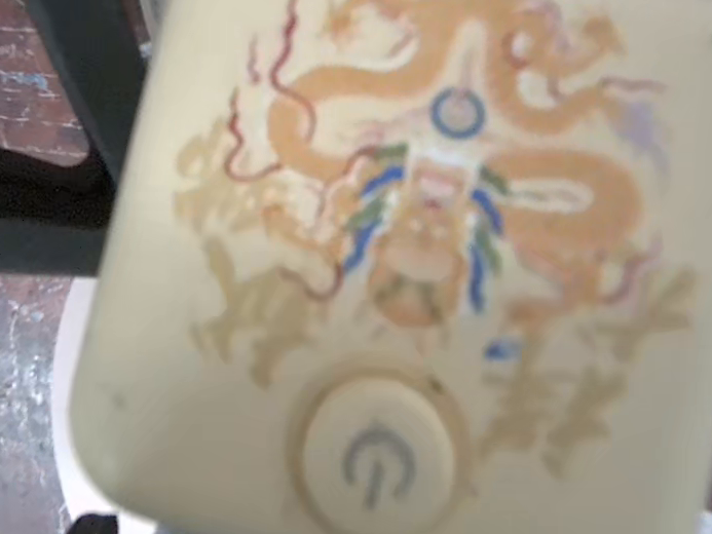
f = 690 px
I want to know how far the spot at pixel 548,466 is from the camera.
The estimated depth of the spot at pixel 548,466 from the camera is 6.3 cm.

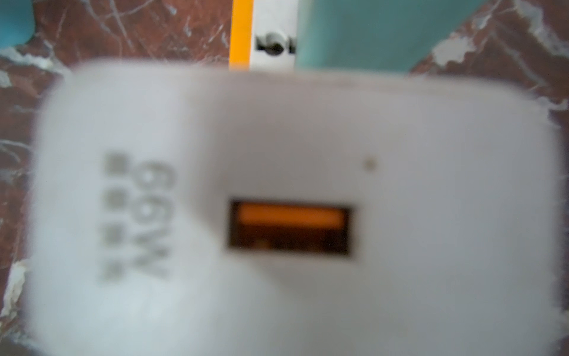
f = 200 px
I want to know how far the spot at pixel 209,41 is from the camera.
The estimated depth of the spot at pixel 209,41 from the camera is 10.5 cm.

